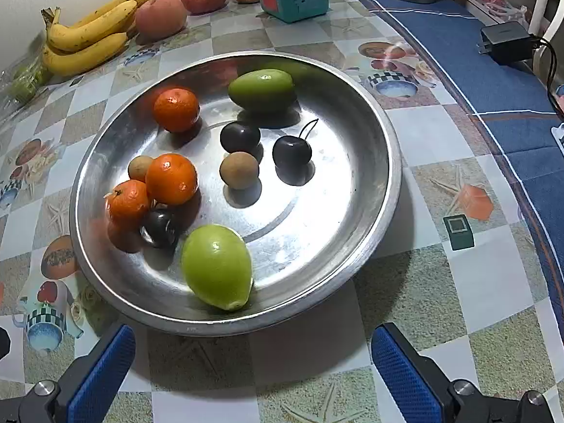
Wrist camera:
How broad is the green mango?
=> about 3.7 centimeters
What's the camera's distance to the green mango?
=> about 14.9 centimeters
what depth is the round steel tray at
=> about 15.0 centimeters
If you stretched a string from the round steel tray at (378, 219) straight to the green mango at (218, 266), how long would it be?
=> about 8.8 centimeters
